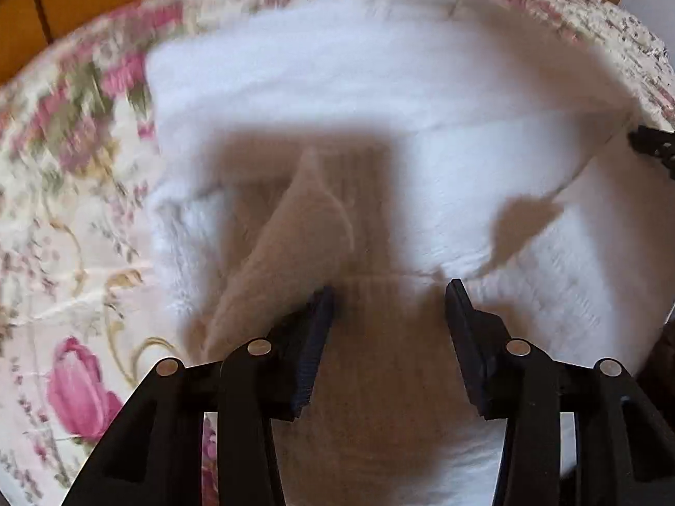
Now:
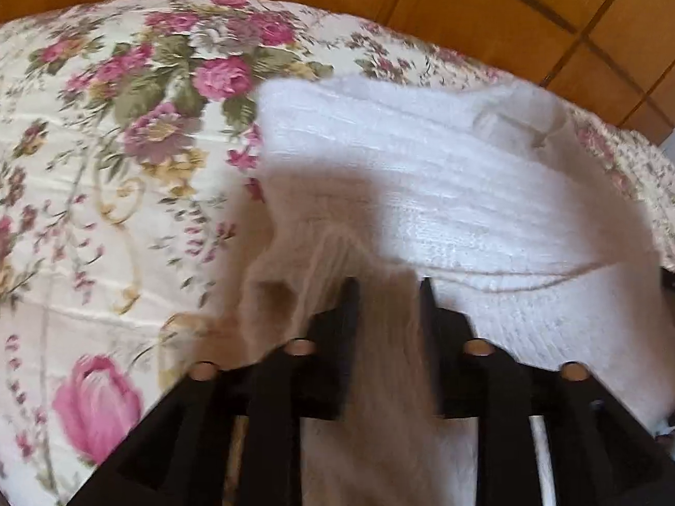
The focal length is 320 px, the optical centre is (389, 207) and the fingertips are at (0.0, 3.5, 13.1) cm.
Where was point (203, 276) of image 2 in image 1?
[126, 235]
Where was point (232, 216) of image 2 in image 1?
[143, 176]
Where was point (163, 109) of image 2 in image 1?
[82, 122]
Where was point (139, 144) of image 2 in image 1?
[69, 158]
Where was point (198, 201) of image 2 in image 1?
[117, 178]
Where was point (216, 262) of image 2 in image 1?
[135, 219]
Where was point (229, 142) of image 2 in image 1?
[136, 121]
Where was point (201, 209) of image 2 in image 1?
[120, 184]
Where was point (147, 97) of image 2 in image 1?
[69, 120]
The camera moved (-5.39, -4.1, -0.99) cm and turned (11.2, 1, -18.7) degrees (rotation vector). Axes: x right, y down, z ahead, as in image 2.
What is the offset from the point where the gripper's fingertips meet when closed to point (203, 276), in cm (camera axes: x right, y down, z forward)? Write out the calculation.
Same point in image 1: (126, 235)
Lens distortion: too large to triangulate
Estimated depth ≈ 13.6 cm
Right of the camera ≈ -9.2 cm
Down from the camera ≈ 3.4 cm
Offset = (right, down, depth) - fingertips = (-9.2, 3.4, 13.6) - (0.0, 3.5, 13.1) = (-9.2, -0.1, 0.5) cm
Between the fingers? no
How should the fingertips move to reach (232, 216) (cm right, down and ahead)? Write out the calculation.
Same point in image 1: (143, 176)
Lens distortion: too large to triangulate
Estimated depth ≈ 16.3 cm
Right of the camera ≈ -8.8 cm
Down from the camera ≈ 0.5 cm
Offset = (right, down, depth) - fingertips = (-8.8, 0.5, 16.3) - (0.0, 3.5, 13.1) = (-8.8, -3.0, 3.2) cm
Between the fingers? no
